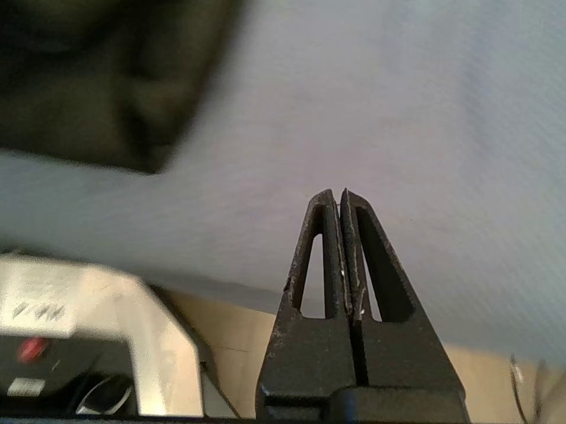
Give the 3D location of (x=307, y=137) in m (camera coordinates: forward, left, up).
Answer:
(0.265, -0.017, 0.052)

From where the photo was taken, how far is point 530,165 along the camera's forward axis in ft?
0.875

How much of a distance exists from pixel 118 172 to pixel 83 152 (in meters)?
0.025

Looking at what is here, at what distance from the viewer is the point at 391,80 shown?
10.77 inches

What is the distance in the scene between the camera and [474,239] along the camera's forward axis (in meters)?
0.263

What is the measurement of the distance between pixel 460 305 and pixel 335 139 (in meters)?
0.148

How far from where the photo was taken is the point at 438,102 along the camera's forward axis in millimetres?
273

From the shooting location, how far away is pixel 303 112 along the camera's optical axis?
0.267m

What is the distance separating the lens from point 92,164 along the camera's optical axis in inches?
9.83

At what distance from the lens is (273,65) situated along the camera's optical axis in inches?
10.67

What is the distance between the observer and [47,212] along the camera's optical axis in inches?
10.26

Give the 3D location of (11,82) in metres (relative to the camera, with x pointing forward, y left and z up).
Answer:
(0.233, 0.161, 0.077)

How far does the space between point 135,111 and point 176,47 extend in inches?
1.92

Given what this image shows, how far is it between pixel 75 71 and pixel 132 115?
1.61 inches

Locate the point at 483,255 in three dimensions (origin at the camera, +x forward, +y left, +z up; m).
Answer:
(0.263, -0.144, -0.031)

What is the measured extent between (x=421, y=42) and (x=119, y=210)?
25.0 cm

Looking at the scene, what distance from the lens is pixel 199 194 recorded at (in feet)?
0.852

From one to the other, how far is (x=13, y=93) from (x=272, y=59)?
0.163m
